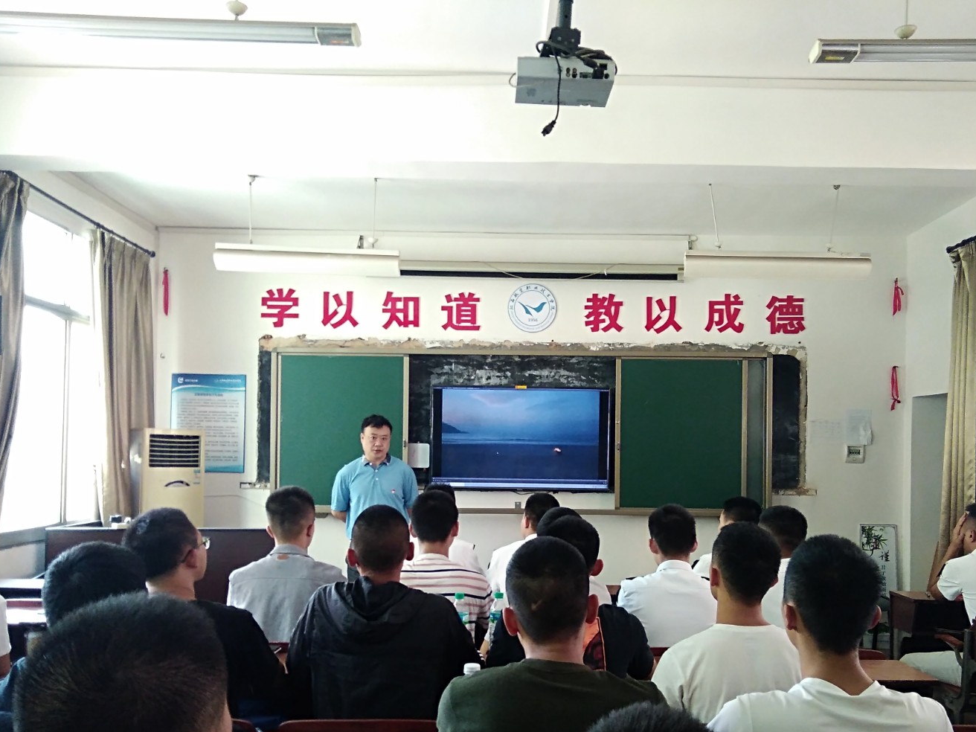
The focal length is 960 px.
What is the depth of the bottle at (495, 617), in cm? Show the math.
Endpoints: (499, 589), (491, 645)
Real size ≈ 19.5 cm
Size in the image = sqrt((499 - 491)^2 + (645 - 589)^2) = 57 px
Distance = focal length * real size / size in the image = 960 * 19.5 / 57 = 328.4 cm
